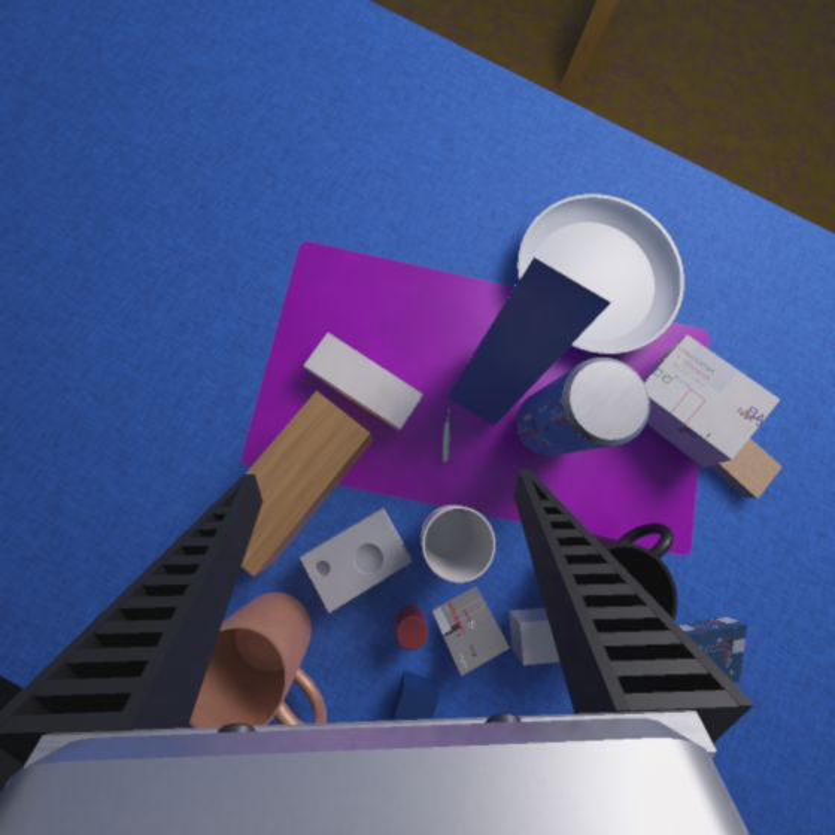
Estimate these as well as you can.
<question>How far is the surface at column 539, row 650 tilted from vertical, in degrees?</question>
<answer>90 deg</answer>
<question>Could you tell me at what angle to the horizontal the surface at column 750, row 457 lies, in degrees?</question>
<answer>0 deg</answer>
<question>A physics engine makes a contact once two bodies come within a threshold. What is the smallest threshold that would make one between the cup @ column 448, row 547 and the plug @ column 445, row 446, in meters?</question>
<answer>0.04 metres</answer>
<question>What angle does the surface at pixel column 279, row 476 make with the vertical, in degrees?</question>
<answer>90 deg</answer>
